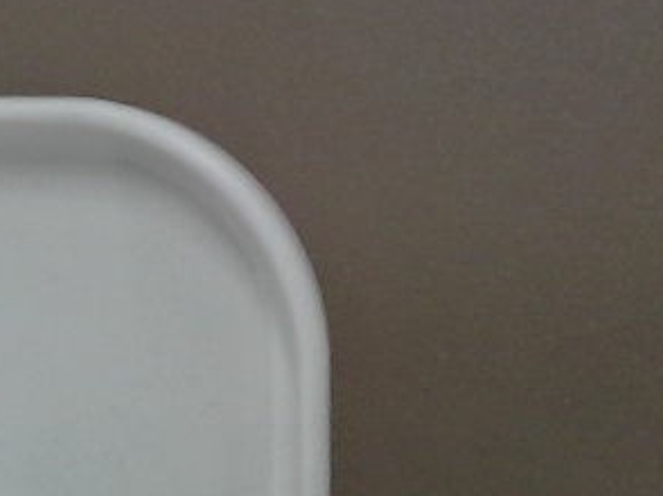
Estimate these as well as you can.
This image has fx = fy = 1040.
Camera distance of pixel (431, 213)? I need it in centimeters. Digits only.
19.2
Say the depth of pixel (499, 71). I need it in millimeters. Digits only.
187
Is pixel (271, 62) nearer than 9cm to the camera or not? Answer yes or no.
No.
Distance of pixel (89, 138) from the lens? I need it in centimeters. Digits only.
18.0
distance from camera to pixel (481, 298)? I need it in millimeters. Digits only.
193
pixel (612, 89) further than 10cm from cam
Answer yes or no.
Yes.
